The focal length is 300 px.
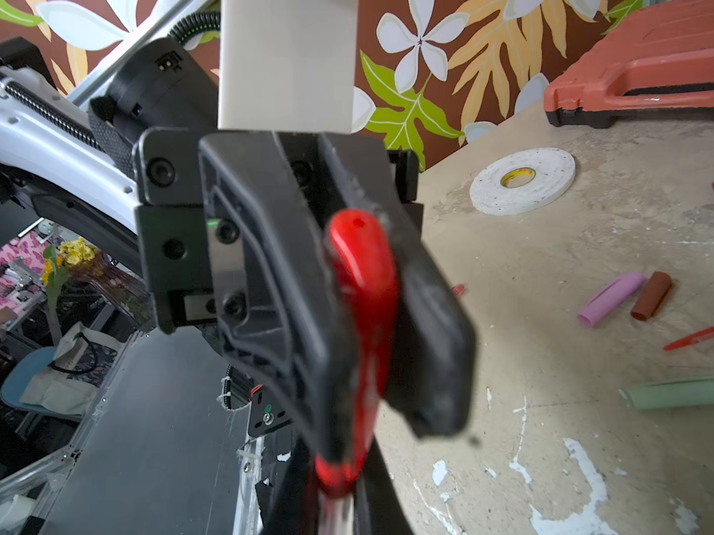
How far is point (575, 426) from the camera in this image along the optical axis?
0.769ft

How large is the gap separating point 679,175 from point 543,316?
0.195m

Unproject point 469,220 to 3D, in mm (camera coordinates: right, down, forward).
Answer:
(153, -61, 432)

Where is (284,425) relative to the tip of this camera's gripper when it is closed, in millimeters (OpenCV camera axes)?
(-78, 124, 255)

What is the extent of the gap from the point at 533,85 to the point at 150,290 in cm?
70.2

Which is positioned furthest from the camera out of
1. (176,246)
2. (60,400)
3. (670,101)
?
(60,400)

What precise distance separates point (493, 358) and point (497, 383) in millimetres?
23

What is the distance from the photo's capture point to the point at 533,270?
1.098 feet

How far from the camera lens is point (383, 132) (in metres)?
0.575

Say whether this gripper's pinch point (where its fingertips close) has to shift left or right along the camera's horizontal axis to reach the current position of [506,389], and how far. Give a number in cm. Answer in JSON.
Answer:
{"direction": "right", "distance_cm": 13.5}

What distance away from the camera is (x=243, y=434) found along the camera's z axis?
371 millimetres

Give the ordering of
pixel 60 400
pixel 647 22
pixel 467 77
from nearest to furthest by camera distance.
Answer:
1. pixel 647 22
2. pixel 467 77
3. pixel 60 400

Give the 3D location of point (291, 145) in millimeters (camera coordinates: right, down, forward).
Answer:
(-21, -35, 92)

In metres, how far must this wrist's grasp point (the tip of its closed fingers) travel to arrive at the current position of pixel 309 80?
0.110

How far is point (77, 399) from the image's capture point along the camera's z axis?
1287 millimetres

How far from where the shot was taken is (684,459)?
0.201 meters

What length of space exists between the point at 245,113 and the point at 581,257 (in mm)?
341

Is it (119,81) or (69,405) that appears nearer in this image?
(119,81)

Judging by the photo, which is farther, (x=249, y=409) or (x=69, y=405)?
(x=69, y=405)

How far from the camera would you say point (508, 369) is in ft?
0.924

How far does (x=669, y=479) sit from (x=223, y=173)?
0.289 metres

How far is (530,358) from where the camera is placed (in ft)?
0.916

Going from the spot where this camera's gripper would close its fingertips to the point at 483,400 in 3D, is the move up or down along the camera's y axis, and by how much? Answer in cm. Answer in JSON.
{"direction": "down", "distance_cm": 5.8}

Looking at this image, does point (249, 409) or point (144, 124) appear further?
point (249, 409)

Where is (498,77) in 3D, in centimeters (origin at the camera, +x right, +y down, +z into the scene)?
(25.0, -31.8, 56.4)

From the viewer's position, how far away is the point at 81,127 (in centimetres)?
20.1

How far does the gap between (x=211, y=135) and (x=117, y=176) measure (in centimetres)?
18.3
